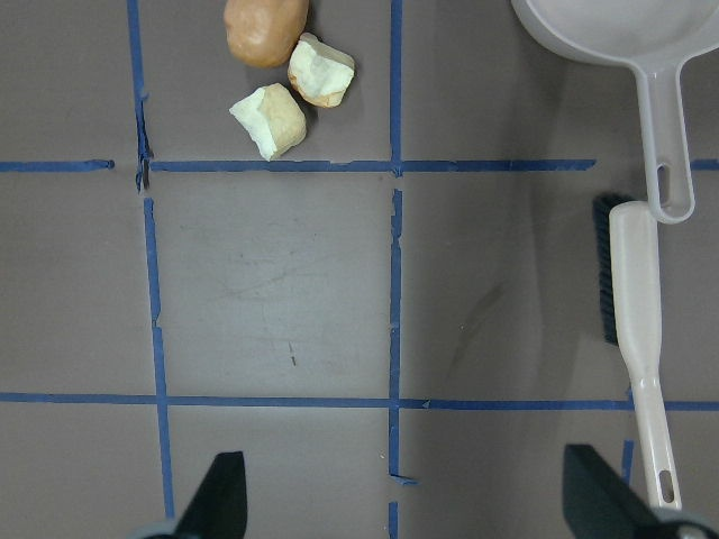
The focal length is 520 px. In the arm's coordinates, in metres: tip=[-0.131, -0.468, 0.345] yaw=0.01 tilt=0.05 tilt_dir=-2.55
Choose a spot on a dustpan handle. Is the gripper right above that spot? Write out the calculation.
Dustpan handle: at (670, 191)
Spot straight below the gripper: (391, 280)
Error right in the image ≈ 0.220 m
Error up in the image ≈ 0.081 m
Image right, in the arm's axes = (cos(yaw), sin(yaw)) = (cos(0.01), sin(0.01)) = (1.000, 0.010)
Image up, in the arm's axes = (-sin(yaw), cos(yaw)) = (-0.010, 1.000)
Move = error right × image right + error up × image up = 0.220 × (1.000, 0.010) + 0.081 × (-0.010, 1.000) = (0.219, 0.083) m
Goal = tip + move = (-0.131, -0.468) + (0.219, 0.083) = (0.088, -0.385) m
Distance to move = √(0.219² + 0.083²) = 0.234 m
Lined up (within 0.02 m)? 0.234 ≥ 0.02, so no
